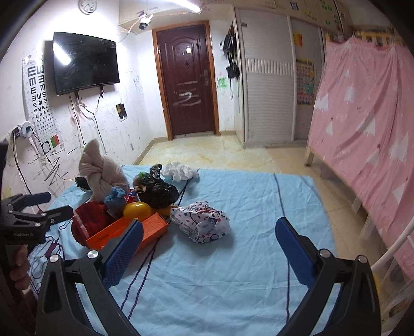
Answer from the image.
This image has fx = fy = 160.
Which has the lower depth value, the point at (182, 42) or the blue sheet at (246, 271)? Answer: blue sheet at (246, 271)
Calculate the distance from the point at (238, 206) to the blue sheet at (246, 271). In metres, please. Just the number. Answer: 0.105
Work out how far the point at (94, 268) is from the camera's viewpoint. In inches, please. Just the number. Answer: 2.0
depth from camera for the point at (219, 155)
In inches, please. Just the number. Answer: 80.3
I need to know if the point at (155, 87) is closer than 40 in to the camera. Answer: No
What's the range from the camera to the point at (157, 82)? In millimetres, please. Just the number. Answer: 2144
